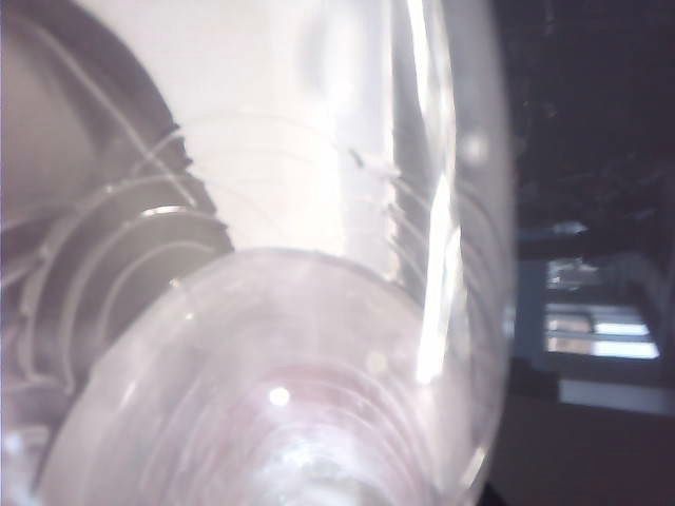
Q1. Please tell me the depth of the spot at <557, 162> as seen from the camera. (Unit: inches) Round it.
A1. The spot at <557, 162> sits about 16 in away.

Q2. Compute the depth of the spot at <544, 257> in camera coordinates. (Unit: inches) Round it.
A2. Maybe 17 in.

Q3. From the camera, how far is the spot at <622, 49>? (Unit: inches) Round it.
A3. The spot at <622, 49> sits about 14 in away.

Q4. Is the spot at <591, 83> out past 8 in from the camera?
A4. yes

